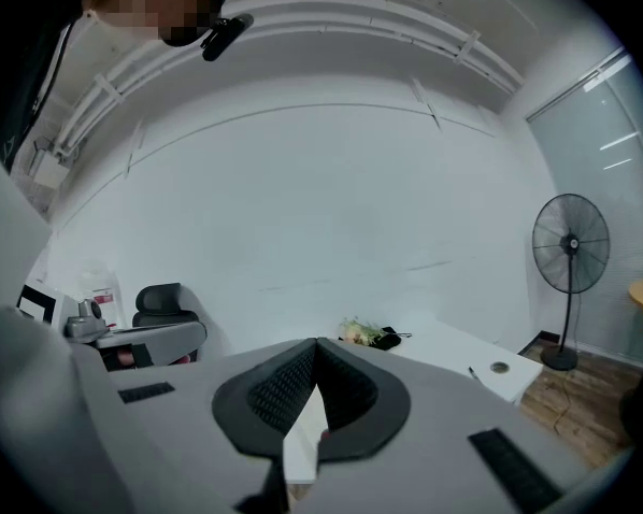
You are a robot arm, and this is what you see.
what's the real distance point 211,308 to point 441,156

1727 mm

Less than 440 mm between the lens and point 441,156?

No

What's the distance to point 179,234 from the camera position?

762 mm

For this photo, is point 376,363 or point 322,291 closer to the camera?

Point 376,363

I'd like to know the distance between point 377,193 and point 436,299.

683 mm

